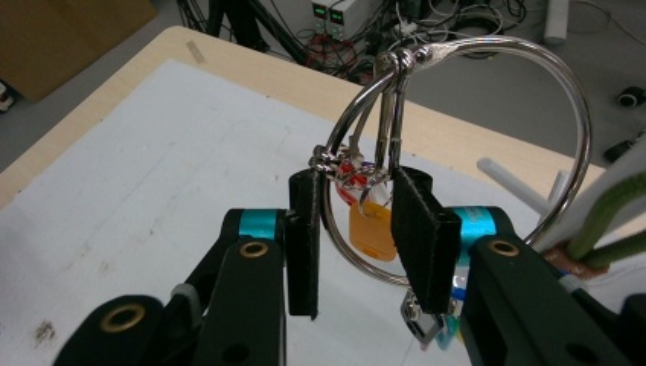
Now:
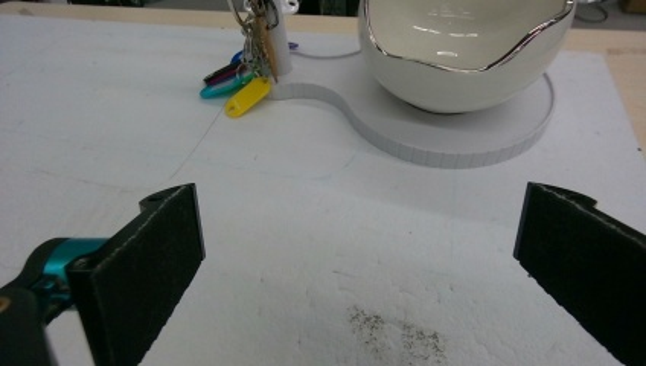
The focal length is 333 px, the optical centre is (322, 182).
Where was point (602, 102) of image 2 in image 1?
out of view
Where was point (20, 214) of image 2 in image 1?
out of view
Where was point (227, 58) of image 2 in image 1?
hidden
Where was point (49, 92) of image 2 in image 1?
hidden
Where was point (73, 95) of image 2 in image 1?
hidden
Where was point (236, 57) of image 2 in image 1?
hidden
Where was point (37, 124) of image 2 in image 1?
hidden
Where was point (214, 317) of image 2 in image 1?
out of view
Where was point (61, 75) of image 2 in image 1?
[245, 188]
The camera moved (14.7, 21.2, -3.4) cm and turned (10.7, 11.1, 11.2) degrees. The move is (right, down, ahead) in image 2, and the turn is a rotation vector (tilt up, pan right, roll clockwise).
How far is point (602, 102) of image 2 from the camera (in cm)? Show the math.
In image 1: out of view, so can't triangulate
Depth ≈ 26.6 cm
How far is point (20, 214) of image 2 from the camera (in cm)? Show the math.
In image 1: out of view, so can't triangulate
Depth ≈ 24.3 cm
